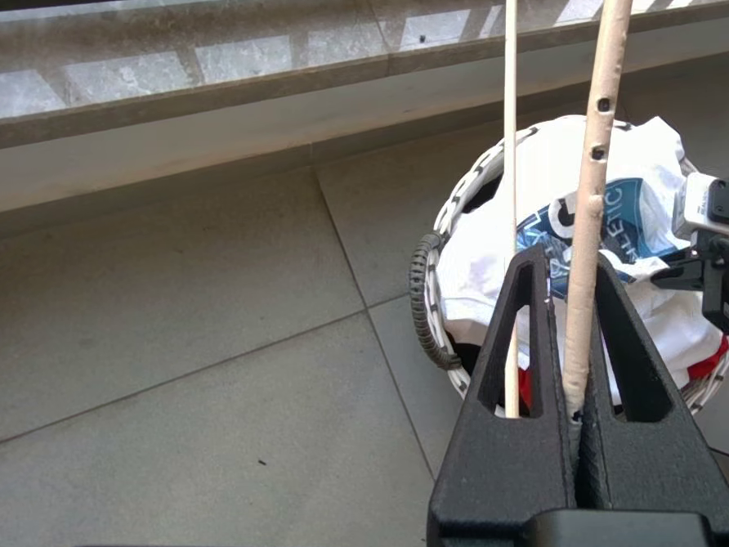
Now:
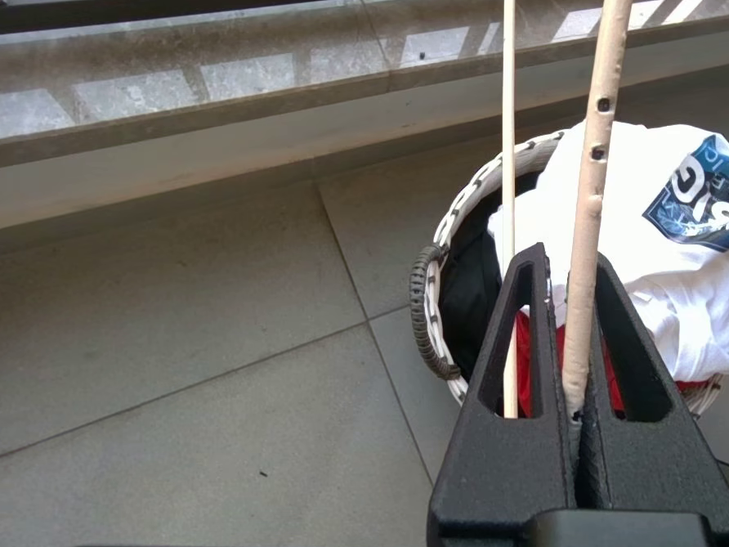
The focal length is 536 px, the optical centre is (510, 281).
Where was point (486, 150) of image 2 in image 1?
[488, 136]
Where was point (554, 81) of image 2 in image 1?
[557, 66]
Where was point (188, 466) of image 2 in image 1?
[186, 454]
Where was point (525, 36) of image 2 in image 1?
[527, 19]
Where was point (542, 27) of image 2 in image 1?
[544, 10]
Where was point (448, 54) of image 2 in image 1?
[449, 37]
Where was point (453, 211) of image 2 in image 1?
[453, 198]
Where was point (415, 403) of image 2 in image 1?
[414, 392]
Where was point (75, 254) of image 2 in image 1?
[70, 240]
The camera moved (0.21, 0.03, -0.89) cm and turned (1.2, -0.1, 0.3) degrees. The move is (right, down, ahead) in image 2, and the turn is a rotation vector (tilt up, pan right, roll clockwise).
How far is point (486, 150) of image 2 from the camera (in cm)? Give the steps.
Match in image 1: (488, 136)
Lens distortion: small
Corrected for the turn = (488, 136) rotated by (-1.2, 0.1, -0.3) degrees = (488, 148)
Shift in x = 488 − 486 = 2 px, too small to triangulate
Estimated depth ≈ 97.1 cm
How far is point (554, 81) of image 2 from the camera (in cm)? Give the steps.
Match in image 1: (557, 66)
Lens distortion: small
Corrected for the turn = (557, 66) rotated by (-1.2, 0.1, -0.3) degrees = (556, 79)
Shift in x = 556 − 554 = 2 px, too small to triangulate
Estimated depth ≈ 86.4 cm
